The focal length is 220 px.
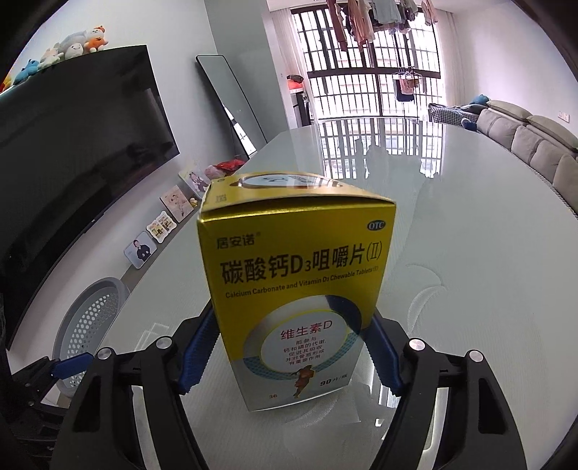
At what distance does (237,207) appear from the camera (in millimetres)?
62

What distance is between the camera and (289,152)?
558 millimetres

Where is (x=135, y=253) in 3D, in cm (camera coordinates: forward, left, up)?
(89.9, 75.8, -3.2)

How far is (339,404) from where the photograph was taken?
0.405 feet

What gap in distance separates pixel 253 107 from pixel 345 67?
6.980ft

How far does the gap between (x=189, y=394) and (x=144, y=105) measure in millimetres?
1347

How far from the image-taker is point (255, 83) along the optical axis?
5.412ft

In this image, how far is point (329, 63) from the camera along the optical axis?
8.576 feet

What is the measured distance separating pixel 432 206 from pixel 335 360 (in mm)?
268

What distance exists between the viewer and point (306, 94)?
2.68 meters

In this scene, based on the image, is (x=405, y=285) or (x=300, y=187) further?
(x=405, y=285)

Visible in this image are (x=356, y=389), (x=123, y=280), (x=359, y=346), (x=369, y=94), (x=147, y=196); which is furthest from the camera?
(x=369, y=94)

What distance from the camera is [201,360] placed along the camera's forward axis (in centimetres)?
7.7

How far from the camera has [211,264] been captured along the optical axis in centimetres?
6.3

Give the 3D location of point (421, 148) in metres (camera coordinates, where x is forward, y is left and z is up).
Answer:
(0.448, -0.333, 0.249)

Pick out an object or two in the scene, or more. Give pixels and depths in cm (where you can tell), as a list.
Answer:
- dark TV (72,163)
- glass table (469,289)
- sofa (534,145)
- yellow tablet box (296,289): 7.5 cm

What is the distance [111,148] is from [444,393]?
127.0cm

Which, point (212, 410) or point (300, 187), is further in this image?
point (212, 410)
